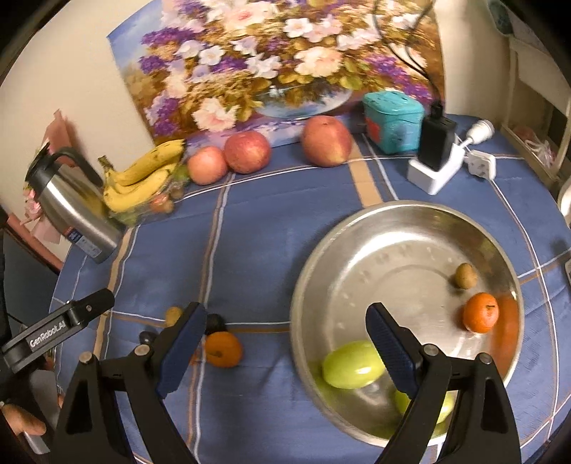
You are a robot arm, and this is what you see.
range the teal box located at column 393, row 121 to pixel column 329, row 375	31 cm.
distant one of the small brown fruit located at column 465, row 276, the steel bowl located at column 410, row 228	The steel bowl.
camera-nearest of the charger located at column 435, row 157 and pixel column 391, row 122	The charger located at column 435, row 157.
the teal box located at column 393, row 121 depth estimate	24 cm.
